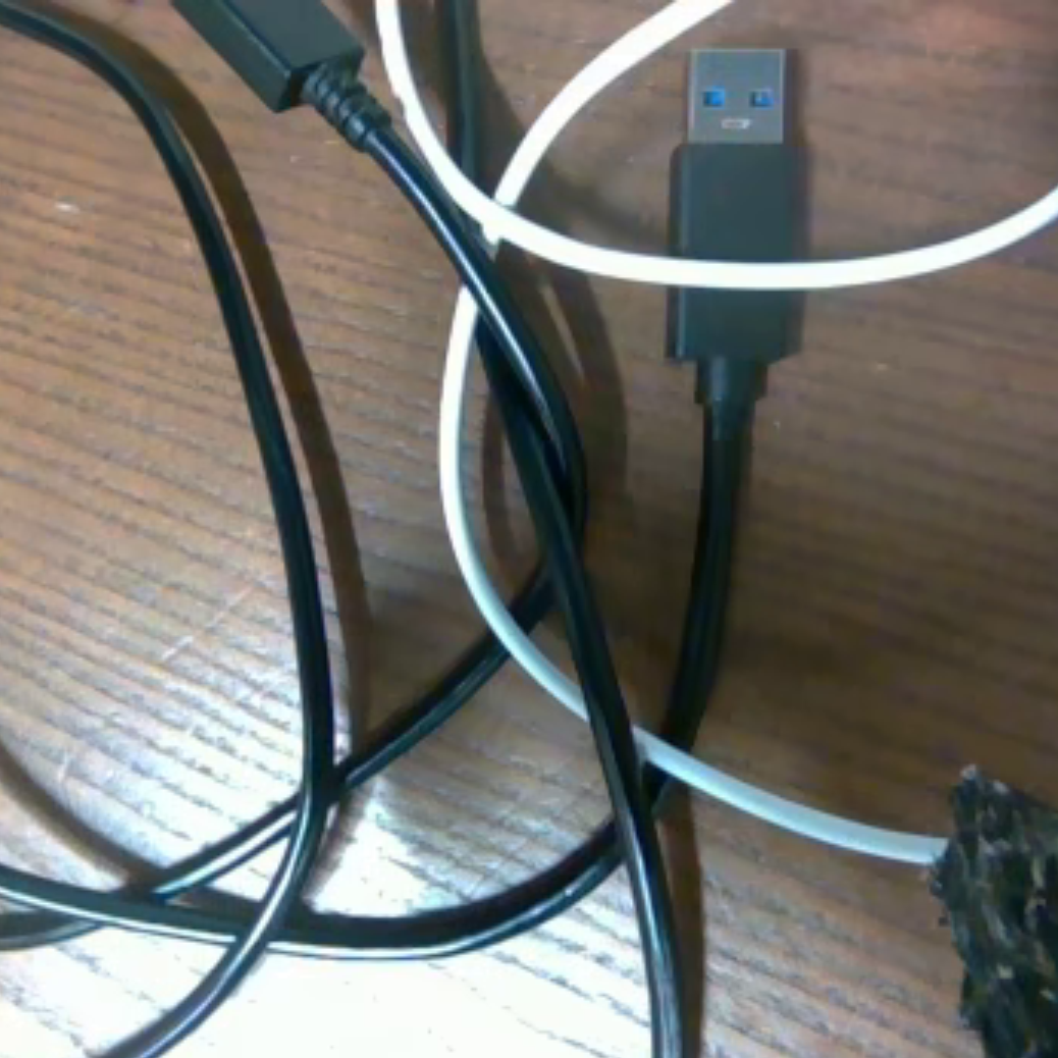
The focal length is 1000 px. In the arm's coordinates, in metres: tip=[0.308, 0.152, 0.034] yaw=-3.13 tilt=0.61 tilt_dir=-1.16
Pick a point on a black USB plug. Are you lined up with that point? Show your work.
Black USB plug: at (732, 169)
Spot straight below the gripper: (513, 838)
Error right in the image ≈ 0.032 m
Error up in the image ≈ 0.087 m
Image right, in the arm's axes = (cos(yaw), sin(yaw)) = (cos(-3.13), sin(-3.13)) = (-1.000, -0.012)
Image up, in the arm's axes = (-sin(yaw), cos(yaw)) = (0.012, -1.000)
Move = error right × image right + error up × image up = 0.032 × (-1.000, -0.012) + 0.087 × (0.012, -1.000) = (-0.031, -0.087) m
Target = tip + move = (0.308, 0.152) + (-0.031, -0.087) = (0.277, 0.065) m
Length of the move = √((-0.031)² + (-0.087)²) = 0.092 m
Lined up (within 0.02 m)? 0.092 ≥ 0.02, so no
